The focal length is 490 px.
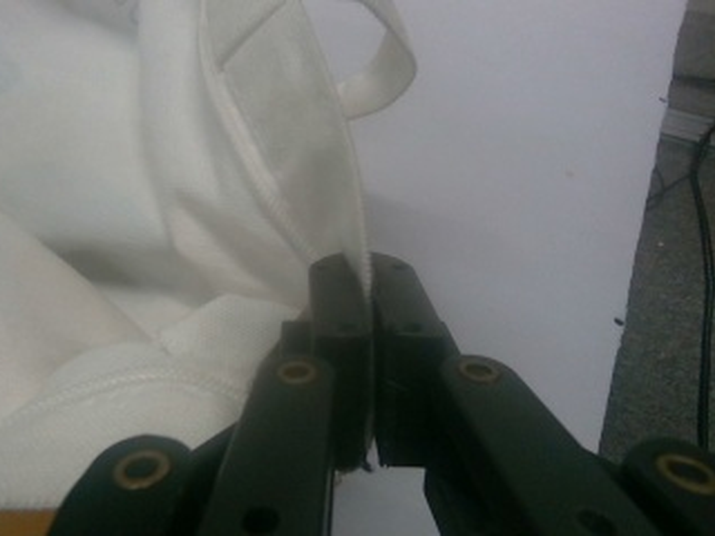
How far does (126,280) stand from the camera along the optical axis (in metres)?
0.161

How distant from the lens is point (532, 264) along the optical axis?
192 mm

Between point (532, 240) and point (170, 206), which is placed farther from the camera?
point (532, 240)

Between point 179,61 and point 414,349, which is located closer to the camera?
point 414,349

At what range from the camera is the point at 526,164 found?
0.218 metres

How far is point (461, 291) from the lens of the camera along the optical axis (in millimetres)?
186

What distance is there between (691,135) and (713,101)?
0.124 meters

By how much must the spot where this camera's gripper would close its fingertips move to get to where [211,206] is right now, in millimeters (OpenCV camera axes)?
(-44, -25, 35)

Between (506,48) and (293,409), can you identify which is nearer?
(293,409)

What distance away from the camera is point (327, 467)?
0.055 metres

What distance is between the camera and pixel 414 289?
0.092m

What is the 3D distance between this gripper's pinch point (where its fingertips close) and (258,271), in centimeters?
4.3

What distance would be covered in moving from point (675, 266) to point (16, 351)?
1147 millimetres

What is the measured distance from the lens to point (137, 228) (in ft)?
0.509

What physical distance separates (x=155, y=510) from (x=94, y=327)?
0.093 metres

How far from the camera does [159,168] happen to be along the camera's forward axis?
15.5 centimetres

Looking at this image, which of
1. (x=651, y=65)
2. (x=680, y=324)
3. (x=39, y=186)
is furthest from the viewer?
(x=680, y=324)

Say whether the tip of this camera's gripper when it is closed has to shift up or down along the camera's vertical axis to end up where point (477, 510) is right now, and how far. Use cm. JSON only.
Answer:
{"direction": "down", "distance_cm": 2.3}

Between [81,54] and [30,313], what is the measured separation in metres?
0.103

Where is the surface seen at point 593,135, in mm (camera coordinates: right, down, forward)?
(105, -60, 228)

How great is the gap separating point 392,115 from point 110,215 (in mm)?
138

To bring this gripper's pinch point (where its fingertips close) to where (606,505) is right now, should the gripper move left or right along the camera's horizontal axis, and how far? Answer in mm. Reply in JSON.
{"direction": "right", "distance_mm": 26}

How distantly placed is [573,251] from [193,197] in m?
0.143

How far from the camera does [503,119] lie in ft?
0.764

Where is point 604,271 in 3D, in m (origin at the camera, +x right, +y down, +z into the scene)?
(0.092, 0.001, 0.190)

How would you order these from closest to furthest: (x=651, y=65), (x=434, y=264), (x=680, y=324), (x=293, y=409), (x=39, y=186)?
(x=293, y=409) < (x=39, y=186) < (x=434, y=264) < (x=651, y=65) < (x=680, y=324)

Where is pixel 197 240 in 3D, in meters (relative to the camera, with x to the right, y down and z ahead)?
(-0.051, -0.009, 0.152)
